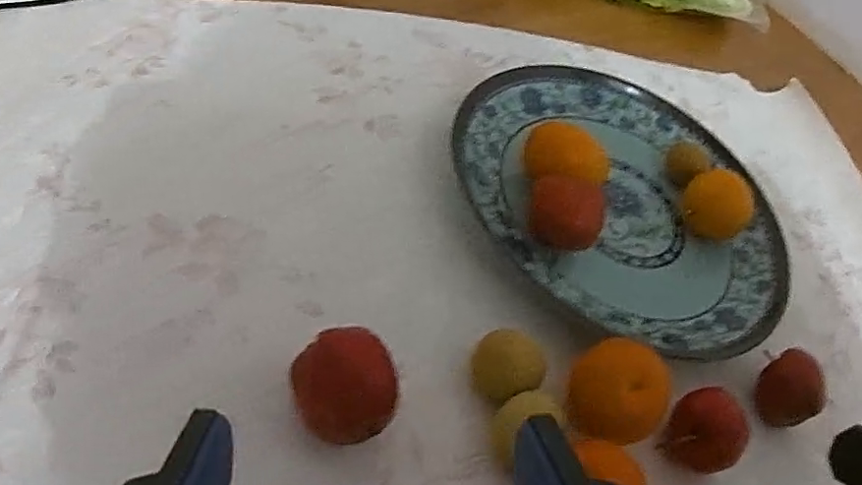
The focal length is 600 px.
Were the blue-patterned plate at <664, 286> exchanged with an item placed at the very middle of the picture, in which direction, left or right, would the item be carried?
A: right B: left
A: right
If this photo were turned upside down, would the small yellow-green fruit at <505, 362> show up to the right or left of the red apple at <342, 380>?
A: right B: left
B: left
With the camera turning leftward, would whatever is at the centre of the current view leave the shot later or earlier than the blue-patterned plate at <664, 286>?
A: later B: earlier
A: later
Looking at a see-through print of this image from the printed side, is the orange at <620, 385> to the right or left of the red apple?
A: right B: left
A: right
